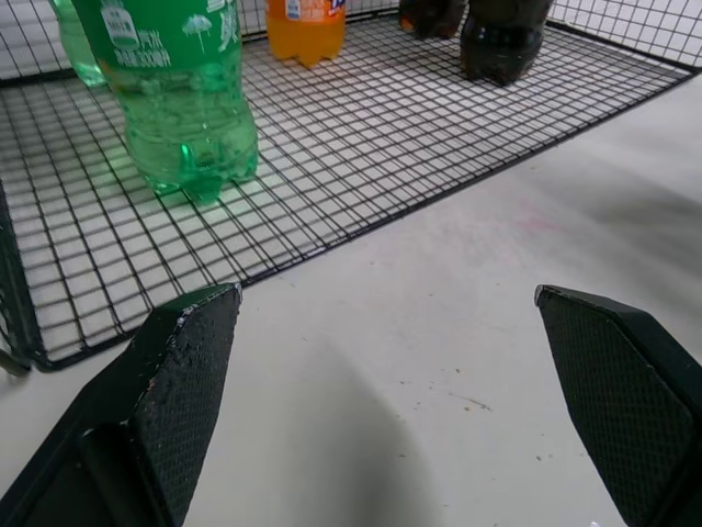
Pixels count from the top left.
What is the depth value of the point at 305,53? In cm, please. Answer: 33.2
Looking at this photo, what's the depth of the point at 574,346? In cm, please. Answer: 8.6
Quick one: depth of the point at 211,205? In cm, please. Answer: 21.6
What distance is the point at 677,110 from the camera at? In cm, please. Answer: 30.5
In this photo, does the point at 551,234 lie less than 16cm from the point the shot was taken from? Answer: no
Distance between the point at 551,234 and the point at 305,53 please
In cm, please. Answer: 23.5
